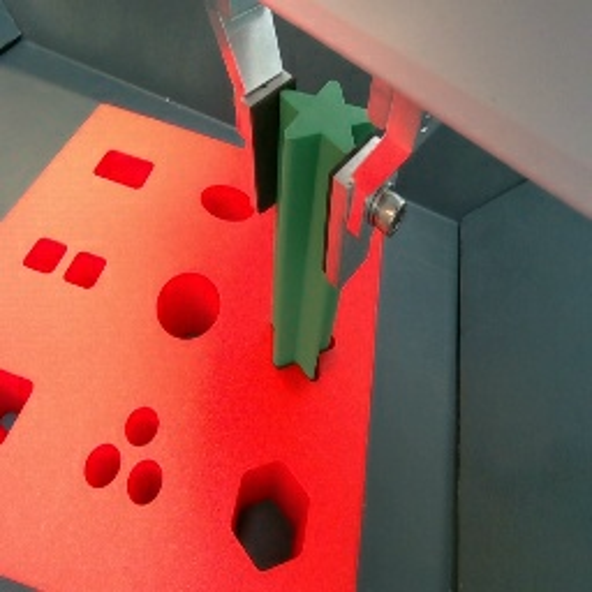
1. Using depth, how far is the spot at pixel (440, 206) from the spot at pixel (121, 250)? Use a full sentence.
The distance from the spot at pixel (440, 206) to the spot at pixel (121, 250) is 28 cm.
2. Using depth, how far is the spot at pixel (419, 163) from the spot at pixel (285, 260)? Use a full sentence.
The distance from the spot at pixel (419, 163) to the spot at pixel (285, 260) is 23 cm.
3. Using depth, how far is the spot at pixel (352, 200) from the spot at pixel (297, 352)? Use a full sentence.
The distance from the spot at pixel (352, 200) to the spot at pixel (297, 352) is 9 cm.
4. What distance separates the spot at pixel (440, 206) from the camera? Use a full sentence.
Judging by eye, the spot at pixel (440, 206) is 35 cm from the camera.
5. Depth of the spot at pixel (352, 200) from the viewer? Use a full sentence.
In this image, the depth of the spot at pixel (352, 200) is roughly 11 cm.
